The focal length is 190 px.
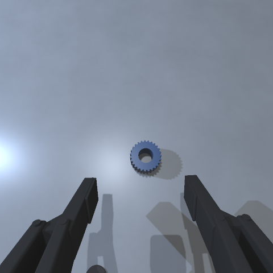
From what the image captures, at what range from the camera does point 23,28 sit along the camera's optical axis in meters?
0.297

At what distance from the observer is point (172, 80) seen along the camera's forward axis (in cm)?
26.8

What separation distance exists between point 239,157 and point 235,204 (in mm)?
58

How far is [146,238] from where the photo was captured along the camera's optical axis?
0.202m

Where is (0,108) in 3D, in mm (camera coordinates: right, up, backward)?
(-179, 36, -252)

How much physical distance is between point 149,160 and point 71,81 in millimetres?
157

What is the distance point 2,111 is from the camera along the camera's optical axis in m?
0.250

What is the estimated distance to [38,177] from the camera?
223 millimetres

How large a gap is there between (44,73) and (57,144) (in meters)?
0.111

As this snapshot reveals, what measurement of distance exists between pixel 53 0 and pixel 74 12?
47 mm

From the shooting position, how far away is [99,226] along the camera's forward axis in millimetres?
205

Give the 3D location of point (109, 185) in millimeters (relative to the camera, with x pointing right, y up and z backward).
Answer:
(-31, -57, -220)

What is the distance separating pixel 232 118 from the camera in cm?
24.8

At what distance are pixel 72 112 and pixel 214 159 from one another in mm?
191

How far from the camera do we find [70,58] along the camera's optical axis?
27.9 centimetres

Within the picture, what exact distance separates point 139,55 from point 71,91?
0.374 feet

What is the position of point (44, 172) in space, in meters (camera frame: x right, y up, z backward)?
(-0.109, -0.043, -0.224)

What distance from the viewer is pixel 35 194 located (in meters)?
0.216
